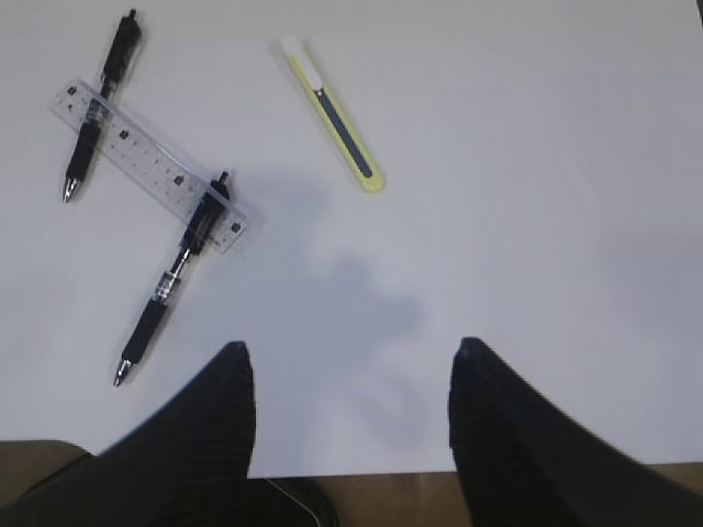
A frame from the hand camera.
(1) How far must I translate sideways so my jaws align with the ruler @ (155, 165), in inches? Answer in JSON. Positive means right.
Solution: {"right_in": -4.7}
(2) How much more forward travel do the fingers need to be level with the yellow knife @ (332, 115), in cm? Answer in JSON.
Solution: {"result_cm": 27.0}
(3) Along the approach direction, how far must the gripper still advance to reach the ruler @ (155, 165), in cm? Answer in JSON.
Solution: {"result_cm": 24.5}
